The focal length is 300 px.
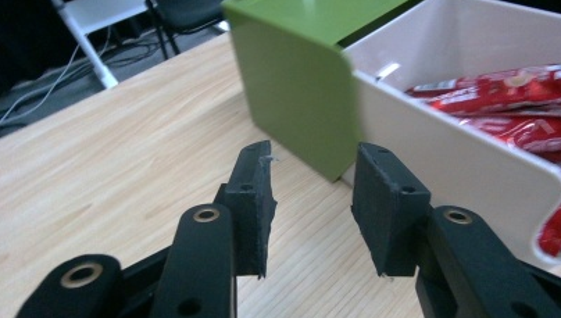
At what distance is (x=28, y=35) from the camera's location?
5.482 feet

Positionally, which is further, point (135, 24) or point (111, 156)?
point (135, 24)

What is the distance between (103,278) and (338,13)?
0.21 meters

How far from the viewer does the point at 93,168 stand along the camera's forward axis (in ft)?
1.06

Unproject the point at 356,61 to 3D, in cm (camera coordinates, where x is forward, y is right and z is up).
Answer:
(20.2, 5.1, 6.6)

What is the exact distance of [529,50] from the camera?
0.680 ft

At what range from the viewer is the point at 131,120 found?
0.37 m

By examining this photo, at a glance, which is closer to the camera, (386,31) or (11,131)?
(386,31)

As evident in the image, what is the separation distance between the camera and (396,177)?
0.08 meters

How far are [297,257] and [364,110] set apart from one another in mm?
119

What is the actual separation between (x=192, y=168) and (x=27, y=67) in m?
2.06

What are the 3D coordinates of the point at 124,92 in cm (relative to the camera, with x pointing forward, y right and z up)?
(41.8, -21.5, 9.2)

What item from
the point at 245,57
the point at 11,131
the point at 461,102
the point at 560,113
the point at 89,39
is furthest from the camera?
the point at 89,39

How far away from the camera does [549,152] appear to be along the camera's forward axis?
181 mm

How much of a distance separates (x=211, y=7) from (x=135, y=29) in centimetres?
121.5

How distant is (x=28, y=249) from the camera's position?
266 mm

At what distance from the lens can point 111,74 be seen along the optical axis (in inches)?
67.95

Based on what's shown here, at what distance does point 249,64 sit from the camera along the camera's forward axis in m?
0.26

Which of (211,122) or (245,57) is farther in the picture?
(211,122)

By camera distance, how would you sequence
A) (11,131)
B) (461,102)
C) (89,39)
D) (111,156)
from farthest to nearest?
1. (89,39)
2. (11,131)
3. (111,156)
4. (461,102)

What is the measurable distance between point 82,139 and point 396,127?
356 mm

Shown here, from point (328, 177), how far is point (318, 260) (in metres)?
0.07

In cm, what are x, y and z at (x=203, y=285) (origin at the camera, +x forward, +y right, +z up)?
(5.2, -1.3, -2.2)
